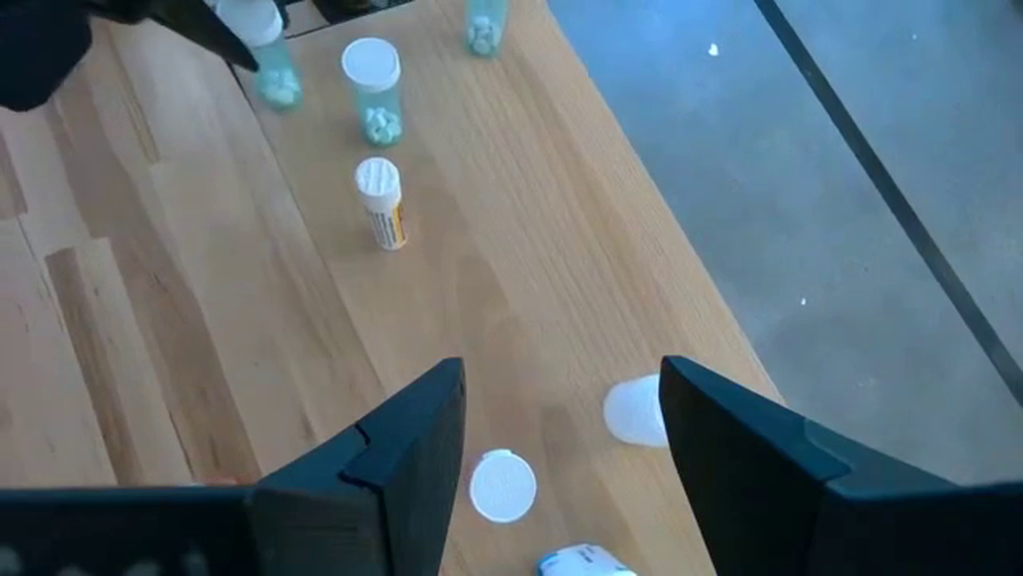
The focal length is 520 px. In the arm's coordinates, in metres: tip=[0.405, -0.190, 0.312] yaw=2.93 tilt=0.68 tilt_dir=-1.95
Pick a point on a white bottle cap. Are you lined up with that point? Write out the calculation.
White bottle cap: pixel (633, 418)
Where the gripper would land if lowered vertically: (499, 423)
Gap right in the image ≈ 0.060 m
Gap up in the image ≈ 0.002 m
Image right, in the arm's axes = (cos(yaw), sin(yaw)) = (cos(2.93), sin(2.93)) = (-0.978, 0.210)
Image up, in the arm's axes = (-sin(yaw), cos(yaw)) = (-0.210, -0.978)
Move = gap right × image right + gap up × image up = 0.060 × (-0.978, 0.210) + 0.002 × (-0.210, -0.978) = (-0.059, 0.011) m
Target = tip + move = (0.405, -0.190) + (-0.059, 0.011) = (0.346, -0.179) m
Distance to move = √((-0.059)² + 0.011²) = 0.060 m
Lined up (within 0.02 m)? 0.060 ≥ 0.02, so no
